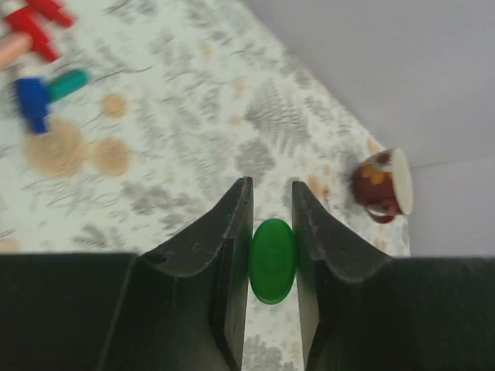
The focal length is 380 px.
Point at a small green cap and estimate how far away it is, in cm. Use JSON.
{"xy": [69, 82], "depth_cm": 24.4}
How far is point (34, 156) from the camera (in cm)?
22.7
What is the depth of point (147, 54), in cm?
31.8
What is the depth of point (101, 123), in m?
0.269
